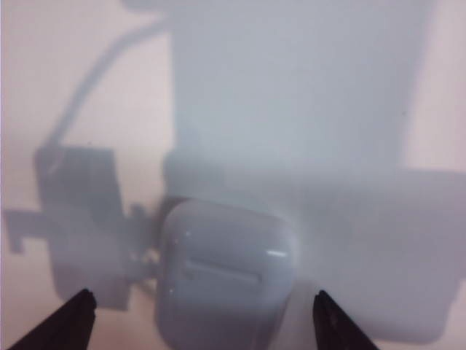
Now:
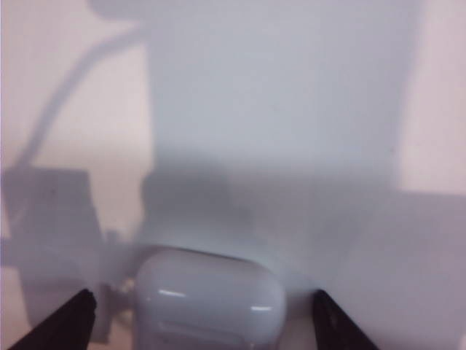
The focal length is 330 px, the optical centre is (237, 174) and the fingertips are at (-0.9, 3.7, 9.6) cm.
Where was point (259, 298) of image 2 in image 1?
[275, 244]
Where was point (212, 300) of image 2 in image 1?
[233, 242]
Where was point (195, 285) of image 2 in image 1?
[219, 228]
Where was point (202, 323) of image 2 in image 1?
[225, 261]
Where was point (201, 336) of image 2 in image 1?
[223, 273]
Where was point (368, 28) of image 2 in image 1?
out of view
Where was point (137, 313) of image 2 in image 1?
[166, 255]
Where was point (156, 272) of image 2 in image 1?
[183, 217]
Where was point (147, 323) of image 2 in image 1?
[174, 263]
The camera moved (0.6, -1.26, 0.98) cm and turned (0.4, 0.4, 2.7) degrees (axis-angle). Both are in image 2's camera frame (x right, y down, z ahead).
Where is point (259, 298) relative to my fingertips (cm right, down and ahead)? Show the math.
Same point in image 1: (275, 244)
Lens distortion: small
With the camera's turn undone = (275, 244) rotated by (-0.4, -0.4, -2.7) degrees = (276, 245)
Parallax in y = 245 - 298 = -53 px
Pixels from centre = 245 - 174 = 71 px
Depth = (focal length * move down - pixels from centre * move ahead) / parallax = (330 * (-1.26) - 71 * 0.98) / (-53) = (-415.8 - 69.58) / (-53) = -485.38 / (-53) = 9.2 cm
Right of the camera = (x - centre x) * depth / focal length = (259 - 237) * 9.2 / 330 = 0.6 cm
Down from the camera = (y - centre y) * depth / focal length = (298 - 174) * 9.2 / 330 = 3.5 cm
From the fingertips = (right, down, depth) - fingertips = (0.6, 3.5, 9.2) - (-0.9, 3.7, 9.6) = (1.5, -0.2, -0.4) cm
Between the fingers? yes
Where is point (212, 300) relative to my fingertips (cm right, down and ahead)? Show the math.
Same point in image 1: (233, 242)
Lens distortion: small
With the camera's turn undone = (233, 242) rotated by (-0.4, -0.4, -2.7) degrees = (234, 245)
Parallax in y = 245 - 300 = -55 px
Pixels from centre = 245 - 174 = 71 px
Depth = (focal length * move down - pixels from centre * move ahead) / parallax = (330 * (-1.26) - 71 * 0.98) / (-55) = (-415.8 - 69.58) / (-55) = -485.38 / (-55) = 8.8 cm
Right of the camera = (x - centre x) * depth / focal length = (212 - 237) * 8.8 / 330 = -0.7 cm
Down from the camera = (y - centre y) * depth / focal length = (300 - 174) * 8.8 / 330 = 3.4 cm
From the fingertips = (right, down, depth) - fingertips = (-0.7, 3.4, 8.8) - (-0.9, 3.7, 9.6) = (0.2, -0.3, -0.8) cm
Between the fingers? yes
